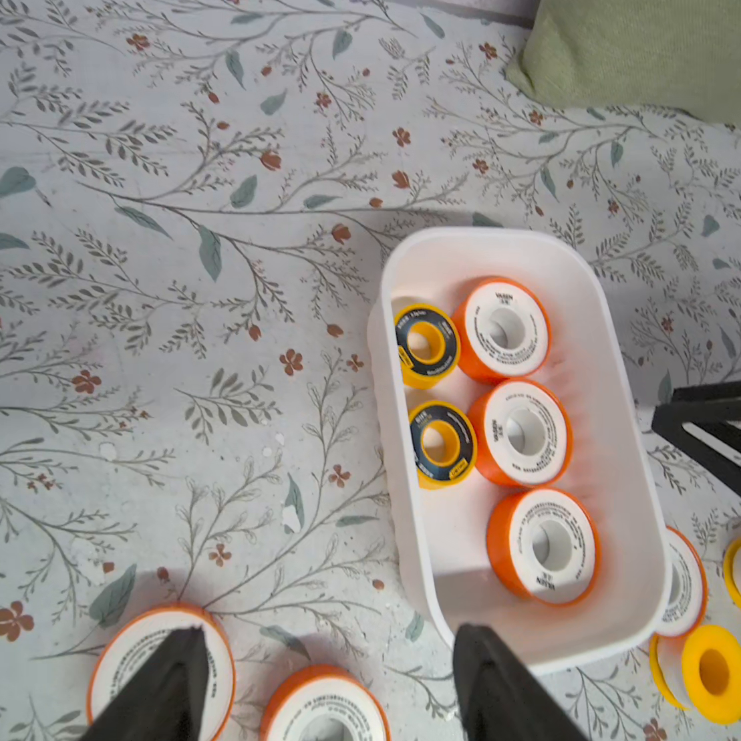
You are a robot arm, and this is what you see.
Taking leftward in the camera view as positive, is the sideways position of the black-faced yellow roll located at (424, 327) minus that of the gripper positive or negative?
negative
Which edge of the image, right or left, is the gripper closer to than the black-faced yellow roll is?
left
